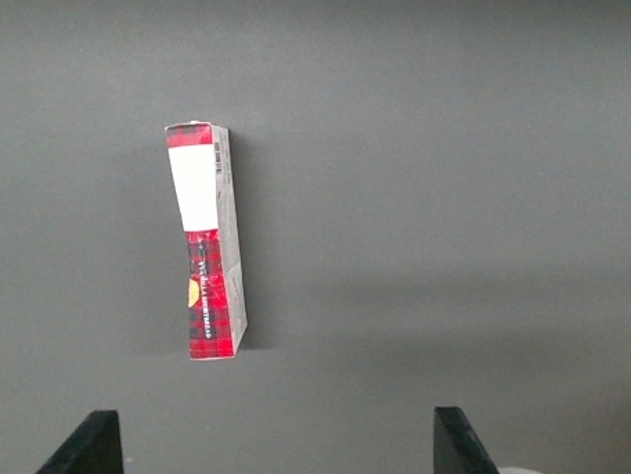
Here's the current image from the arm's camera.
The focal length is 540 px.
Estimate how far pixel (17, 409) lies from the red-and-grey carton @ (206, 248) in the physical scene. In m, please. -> Approximately 0.291 meters
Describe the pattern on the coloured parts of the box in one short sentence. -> It has a red and black plaid pattern.
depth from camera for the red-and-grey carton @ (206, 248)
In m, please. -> Approximately 0.481 meters
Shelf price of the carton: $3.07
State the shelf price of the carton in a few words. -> $3.07
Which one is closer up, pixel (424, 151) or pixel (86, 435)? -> Pixel (86, 435)
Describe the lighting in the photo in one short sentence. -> The lighting is soft and rather dim, with faint shadows on the surface.
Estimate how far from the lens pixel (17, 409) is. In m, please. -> Approximately 0.563 meters
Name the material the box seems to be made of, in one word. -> Cardboard
